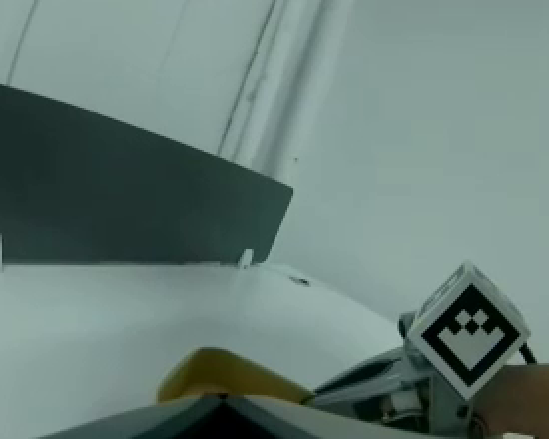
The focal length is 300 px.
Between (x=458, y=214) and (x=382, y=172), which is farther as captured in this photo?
(x=382, y=172)

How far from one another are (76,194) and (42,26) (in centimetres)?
28.9

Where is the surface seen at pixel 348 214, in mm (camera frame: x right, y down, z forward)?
(238, -17, 977)

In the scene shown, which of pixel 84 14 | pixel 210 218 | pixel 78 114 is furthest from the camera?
pixel 210 218

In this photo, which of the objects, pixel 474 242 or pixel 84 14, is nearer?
pixel 84 14

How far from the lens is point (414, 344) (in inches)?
7.75

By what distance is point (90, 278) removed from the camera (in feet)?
1.366

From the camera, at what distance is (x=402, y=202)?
0.910 meters

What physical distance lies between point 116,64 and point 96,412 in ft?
1.824

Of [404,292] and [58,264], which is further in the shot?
[404,292]

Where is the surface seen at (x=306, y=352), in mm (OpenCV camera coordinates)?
(59, 224, 487)

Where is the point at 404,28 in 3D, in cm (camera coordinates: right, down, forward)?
(44.8, -63.6, 92.0)

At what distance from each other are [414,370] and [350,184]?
2.643ft

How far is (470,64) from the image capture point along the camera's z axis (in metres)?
0.839

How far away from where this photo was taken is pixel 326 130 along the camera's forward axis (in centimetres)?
101.8

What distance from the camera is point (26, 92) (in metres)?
0.286

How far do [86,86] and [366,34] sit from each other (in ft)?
3.028

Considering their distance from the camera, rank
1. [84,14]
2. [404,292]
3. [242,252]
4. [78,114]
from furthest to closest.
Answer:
[404,292], [242,252], [84,14], [78,114]

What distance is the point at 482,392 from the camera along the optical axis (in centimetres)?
18.1

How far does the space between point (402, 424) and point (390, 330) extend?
2.052 ft

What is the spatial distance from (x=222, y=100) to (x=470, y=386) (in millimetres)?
728

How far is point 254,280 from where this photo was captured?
751mm

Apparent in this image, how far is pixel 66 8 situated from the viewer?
37.3 centimetres
